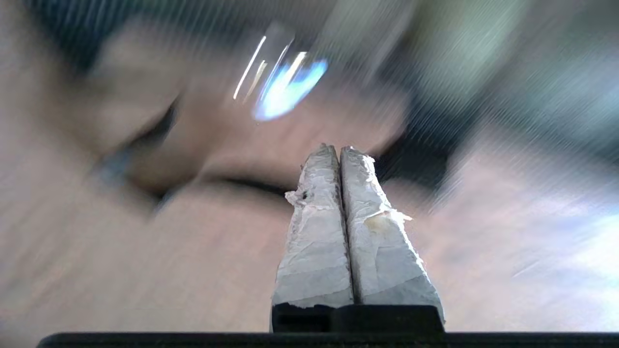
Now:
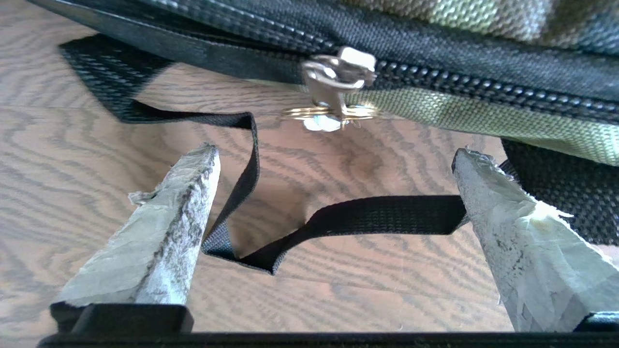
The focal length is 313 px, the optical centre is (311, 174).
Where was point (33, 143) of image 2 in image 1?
out of view
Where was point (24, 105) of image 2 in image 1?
out of view
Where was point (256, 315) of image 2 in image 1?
[204, 259]
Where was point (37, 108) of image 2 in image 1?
out of view
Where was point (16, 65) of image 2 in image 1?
out of view
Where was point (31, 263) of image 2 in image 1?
out of view
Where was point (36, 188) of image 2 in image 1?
out of view
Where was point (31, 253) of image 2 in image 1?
out of view
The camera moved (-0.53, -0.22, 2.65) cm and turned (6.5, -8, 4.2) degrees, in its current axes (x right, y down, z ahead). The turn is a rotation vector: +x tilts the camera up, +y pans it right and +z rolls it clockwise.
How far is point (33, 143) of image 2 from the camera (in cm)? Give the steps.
Match in image 1: out of view, so can't triangulate
Depth ≈ 27.4 cm
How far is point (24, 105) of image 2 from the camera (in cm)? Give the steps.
Match in image 1: out of view, so can't triangulate
Depth ≈ 26.5 cm
